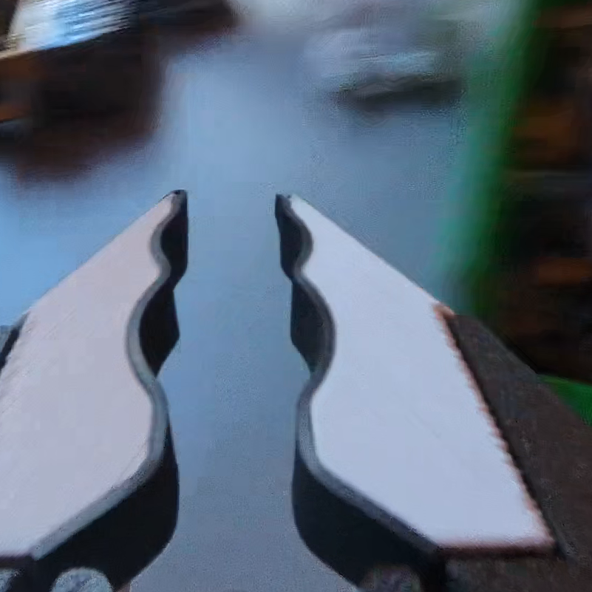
So how far away from us is the spot at pixel (314, 249) in this picture (inches)? Reply in plain English.
4.5 inches, roughly.
distance from camera to the spot at pixel (3, 300) (inches)? Reply in plain English.
12.5 inches.
I'd like to know which is nearer the camera: the spot at pixel (103, 457) or the spot at pixel (199, 347). Reply in plain English.
That's the spot at pixel (103, 457).
Report the depth value at the spot at pixel (259, 94). [inches] Reply in plain English.
14.4 inches.
Can you tell how far the spot at pixel (497, 370) is from the camera (inches)? Reply in plain English.
Estimated at 3.6 inches.
